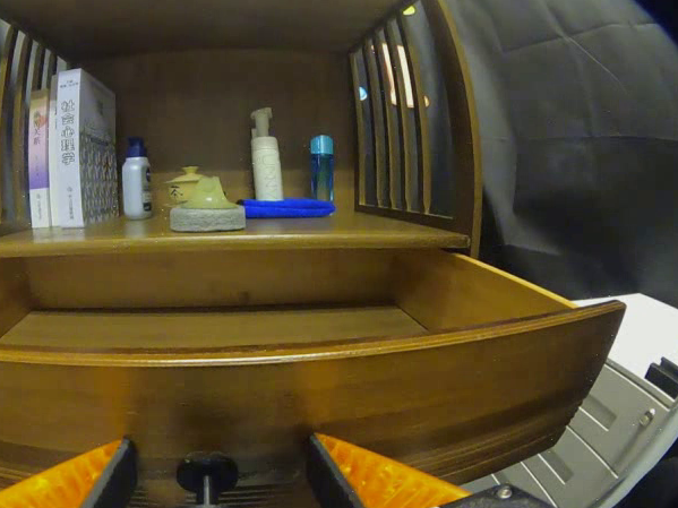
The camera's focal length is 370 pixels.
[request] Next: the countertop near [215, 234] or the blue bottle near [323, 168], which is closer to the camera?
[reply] The countertop
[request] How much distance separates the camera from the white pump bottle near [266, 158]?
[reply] ~22 inches
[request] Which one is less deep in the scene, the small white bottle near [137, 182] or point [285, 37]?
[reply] The small white bottle near [137, 182]
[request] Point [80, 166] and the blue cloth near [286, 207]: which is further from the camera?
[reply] The blue cloth near [286, 207]
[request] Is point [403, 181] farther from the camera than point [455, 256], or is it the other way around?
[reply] Point [403, 181]
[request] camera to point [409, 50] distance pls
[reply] ~17 inches
